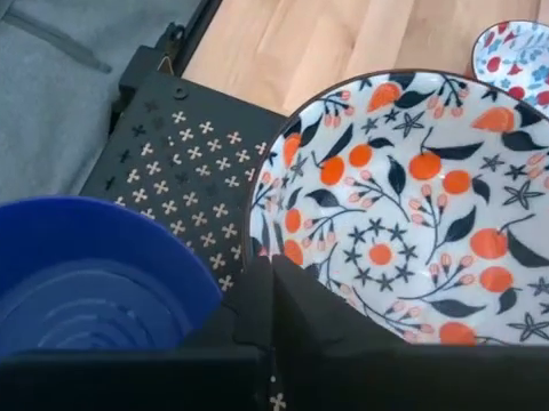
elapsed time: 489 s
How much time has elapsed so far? 489 seconds have elapsed.
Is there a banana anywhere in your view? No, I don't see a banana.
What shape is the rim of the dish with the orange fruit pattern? Its rim is round.
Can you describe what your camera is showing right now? I see a large white dish with orange fruit and dark leaf patterns beside a plain blue bowl, with part of a smaller patterned dish at the upper right. Beneath them are a black perforated panel and a light wooden surface, and there is grey fabric at the upper left. Dark gripper parts show along the bottom edge.
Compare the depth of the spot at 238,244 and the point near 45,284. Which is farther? The spot at 238,244
